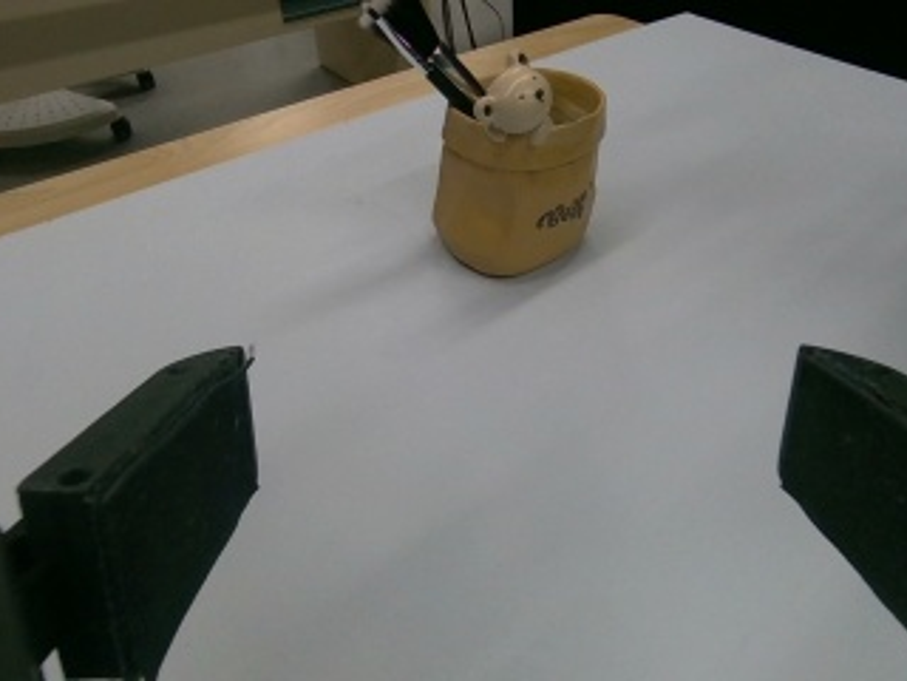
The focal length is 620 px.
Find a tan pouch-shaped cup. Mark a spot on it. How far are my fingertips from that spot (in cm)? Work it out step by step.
Where the fingertips would meet: pixel (507, 380), depth ≈ 11.4 cm
Tan pouch-shaped cup: pixel (514, 202), depth ≈ 28.4 cm
Forward = object depth - fingertip depth = 28.4 - 11.4 = 17.0 cm
Right of the fingertips ≈ 1.8 cm
Down from the fingertips ≈ -7.0 cm
Distance = √(forward² + right² + down²) = √(17.0² + 1.8² + (-7.0)²) = 18.5 cm
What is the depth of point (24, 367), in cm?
27.2
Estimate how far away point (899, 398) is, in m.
0.075
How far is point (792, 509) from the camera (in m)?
0.220
